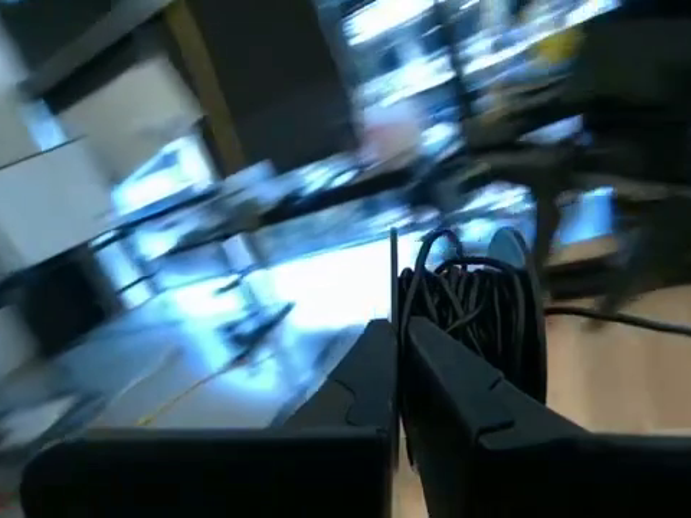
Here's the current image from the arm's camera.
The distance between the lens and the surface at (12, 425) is 2915 mm.
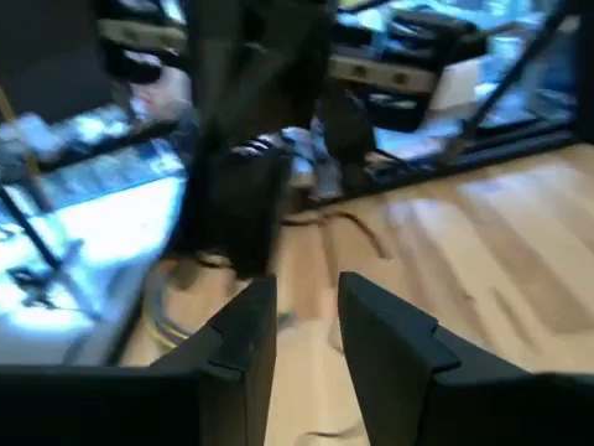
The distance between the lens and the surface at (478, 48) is 989 mm.
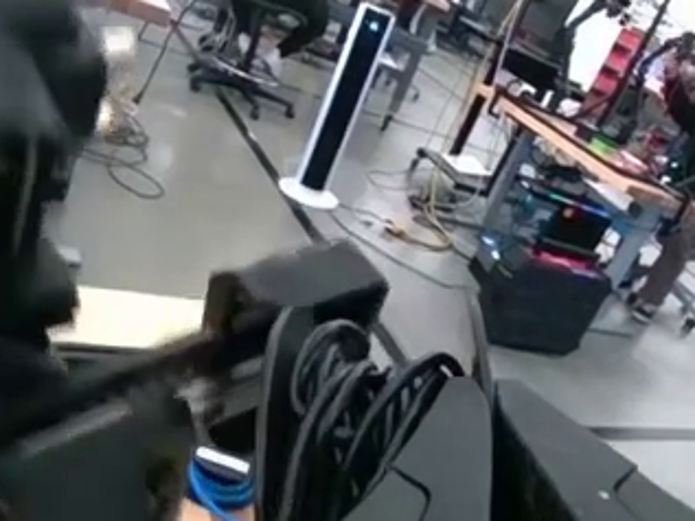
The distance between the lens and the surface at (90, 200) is 2663 mm.
